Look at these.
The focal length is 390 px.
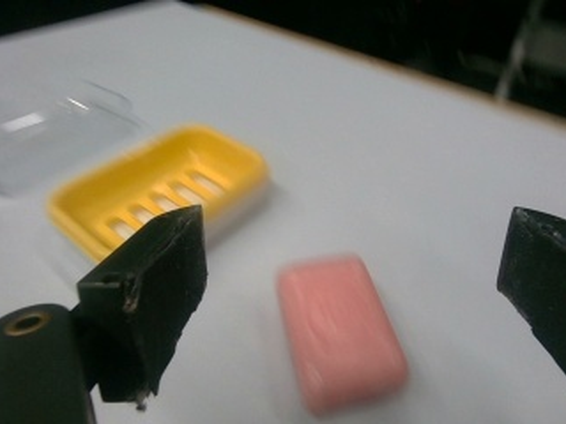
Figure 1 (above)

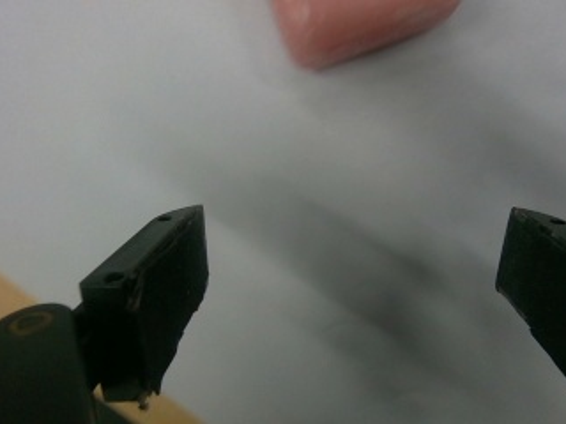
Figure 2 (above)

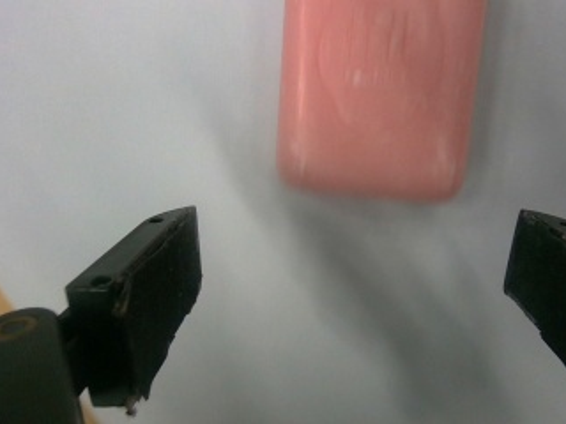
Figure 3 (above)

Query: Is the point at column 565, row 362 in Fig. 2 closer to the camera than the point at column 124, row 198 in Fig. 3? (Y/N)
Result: Y
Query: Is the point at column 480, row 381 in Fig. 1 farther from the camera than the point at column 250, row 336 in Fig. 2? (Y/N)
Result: Y
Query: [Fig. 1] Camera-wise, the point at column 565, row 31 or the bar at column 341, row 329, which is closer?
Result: the bar at column 341, row 329
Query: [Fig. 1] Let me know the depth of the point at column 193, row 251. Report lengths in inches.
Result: 3.5 inches
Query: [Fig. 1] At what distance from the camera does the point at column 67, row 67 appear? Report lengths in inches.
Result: 19.0 inches
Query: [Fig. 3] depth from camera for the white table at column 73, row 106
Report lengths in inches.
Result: 5.7 inches
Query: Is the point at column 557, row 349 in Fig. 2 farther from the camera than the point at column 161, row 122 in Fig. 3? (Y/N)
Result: N
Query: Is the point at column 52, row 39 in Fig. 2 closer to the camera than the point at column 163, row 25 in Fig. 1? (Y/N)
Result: Y
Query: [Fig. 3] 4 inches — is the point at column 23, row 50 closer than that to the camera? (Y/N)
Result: N
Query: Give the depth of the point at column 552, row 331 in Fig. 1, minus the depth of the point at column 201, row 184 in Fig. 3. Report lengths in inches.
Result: -2.7 inches
